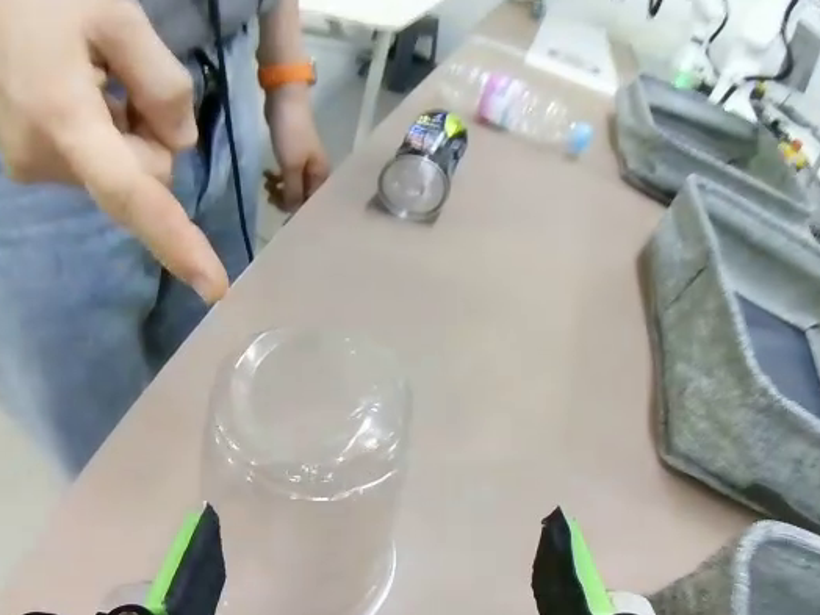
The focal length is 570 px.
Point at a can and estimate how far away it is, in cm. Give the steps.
Position in the image: (413, 183)
Endpoints: (398, 151), (451, 178)
Size in pixels = sqrt((451 - 398)^2 + (178 - 151)^2) = 59 px
True size ≈ 4.2 cm
Distance from the camera = focal length * true size / size in pixels = 570 * 4.2 / 59 = 40.6 cm
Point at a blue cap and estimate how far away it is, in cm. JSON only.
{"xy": [581, 136], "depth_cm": 52.0}
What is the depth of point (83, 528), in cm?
22.3
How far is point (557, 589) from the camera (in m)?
0.12
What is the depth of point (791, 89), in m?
1.82
